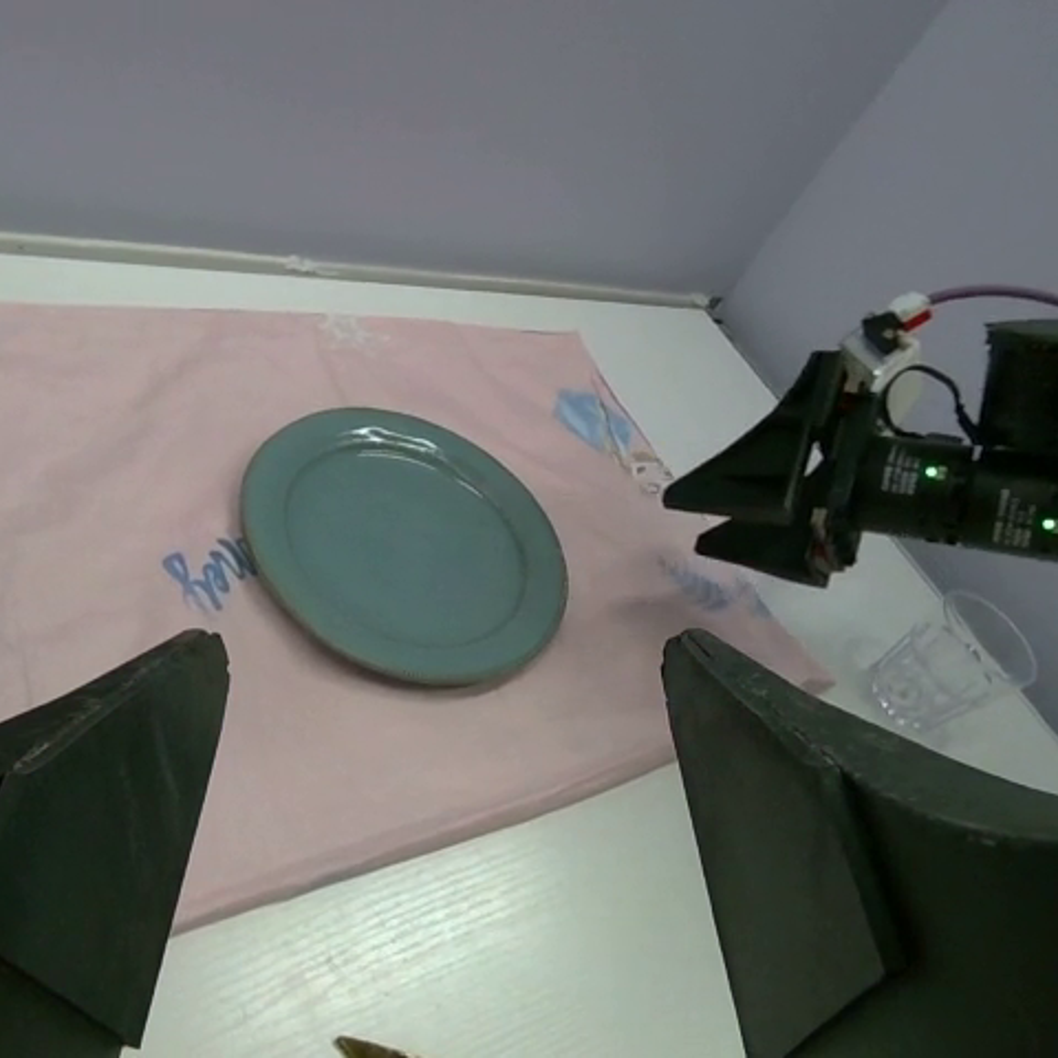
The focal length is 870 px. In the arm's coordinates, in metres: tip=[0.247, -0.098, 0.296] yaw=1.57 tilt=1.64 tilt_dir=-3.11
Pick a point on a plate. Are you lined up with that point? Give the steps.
Plate: at (411, 552)
Going straight down, the gripper lands at: (182, 1037)
Offset right in the image ≈ 0.078 m
Offset up in the image ≈ 0.284 m
Image right, in the arm's axes = (cos(yaw), sin(yaw)) = (cos(1.57), sin(1.57)) = (0.001, 1.000)
Image up, in the arm's axes = (-sin(yaw), cos(yaw)) = (-1.000, 0.001)
Move = offset right × image right + offset up × image up = 0.078 × (0.001, 1.000) + 0.284 × (-1.000, 0.001) = (-0.284, 0.078) m
New position = tip + move = (0.247, -0.098) + (-0.284, 0.078) = (-0.037, -0.020) m
Distance to move = √((-0.284)² + 0.078²) = 0.295 m
Lined up (within 0.02 m)? 0.295 ≥ 0.02, so no
